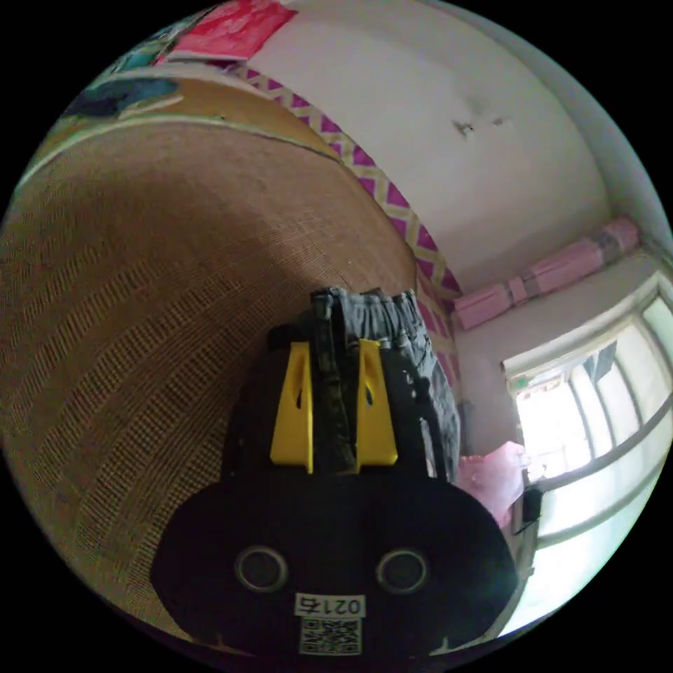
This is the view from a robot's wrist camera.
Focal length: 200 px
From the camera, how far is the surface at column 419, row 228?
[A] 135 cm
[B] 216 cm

[A] 135 cm

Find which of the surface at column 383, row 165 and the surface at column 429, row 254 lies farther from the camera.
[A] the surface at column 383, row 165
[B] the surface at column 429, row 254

[B] the surface at column 429, row 254

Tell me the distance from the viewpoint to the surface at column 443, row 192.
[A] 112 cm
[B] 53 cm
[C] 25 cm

[A] 112 cm

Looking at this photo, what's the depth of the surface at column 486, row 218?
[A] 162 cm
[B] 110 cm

[B] 110 cm

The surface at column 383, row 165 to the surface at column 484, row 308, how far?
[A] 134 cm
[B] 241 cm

[A] 134 cm

